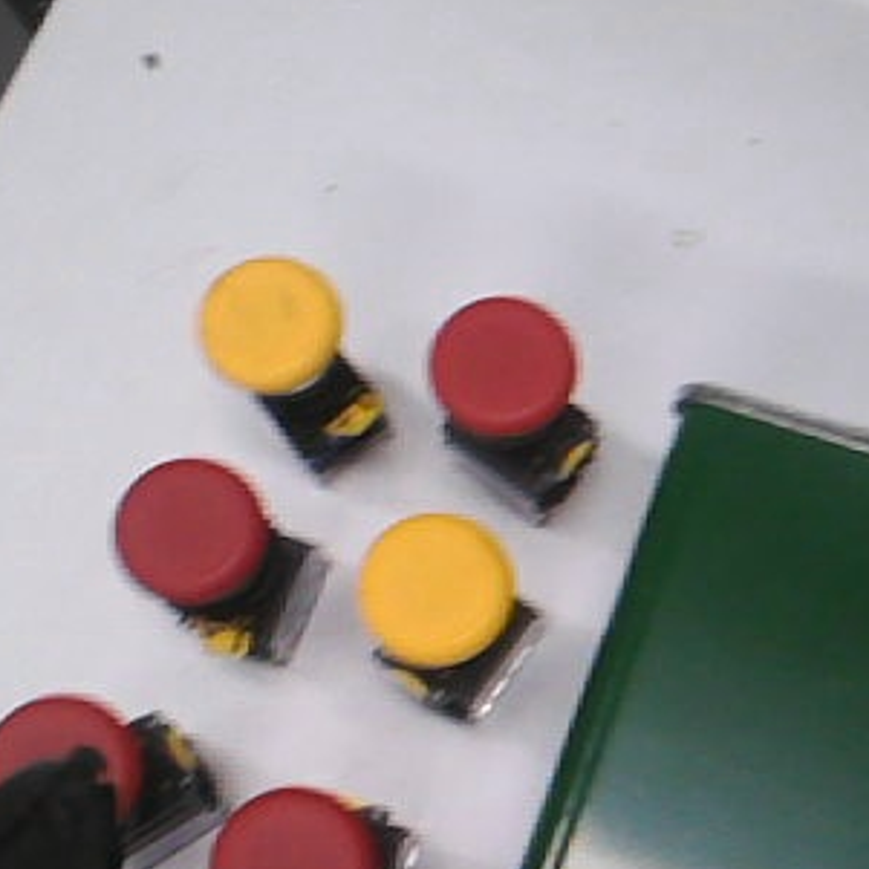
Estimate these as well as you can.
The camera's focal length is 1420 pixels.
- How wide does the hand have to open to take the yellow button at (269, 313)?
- Close to 3.5 cm.
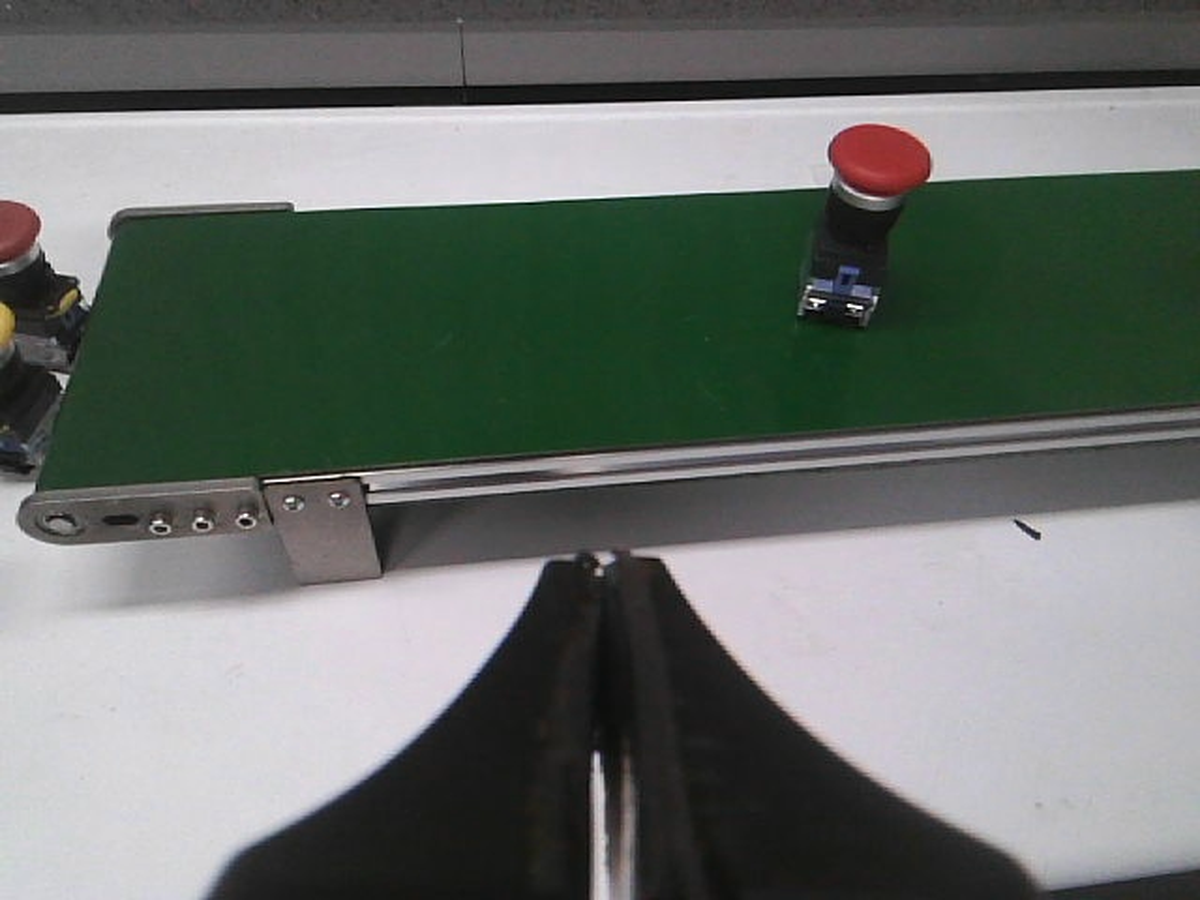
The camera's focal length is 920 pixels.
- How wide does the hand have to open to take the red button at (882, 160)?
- Close to 3.6 cm.
